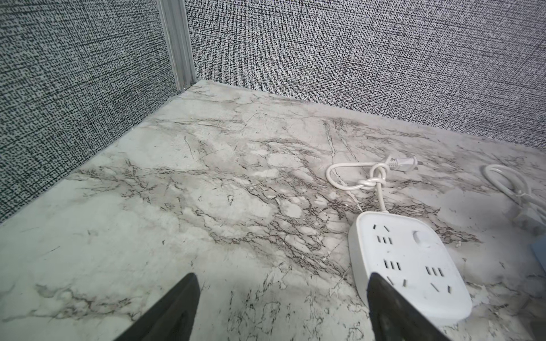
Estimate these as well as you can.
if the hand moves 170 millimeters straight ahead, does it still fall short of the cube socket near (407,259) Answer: No
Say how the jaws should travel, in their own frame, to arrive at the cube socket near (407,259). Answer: Right 13.0 centimeters, down 7.1 centimeters, forward 7.4 centimeters
